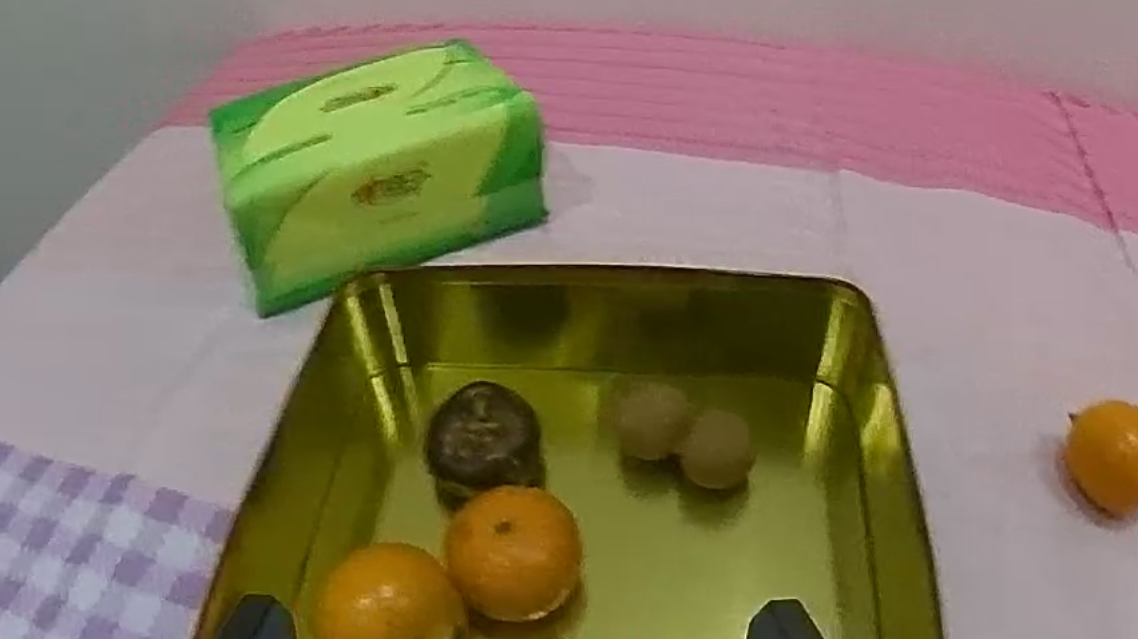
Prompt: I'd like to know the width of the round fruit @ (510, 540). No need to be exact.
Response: Probably around 4 centimetres.

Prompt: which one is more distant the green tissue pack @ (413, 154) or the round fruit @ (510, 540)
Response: The green tissue pack is more distant.

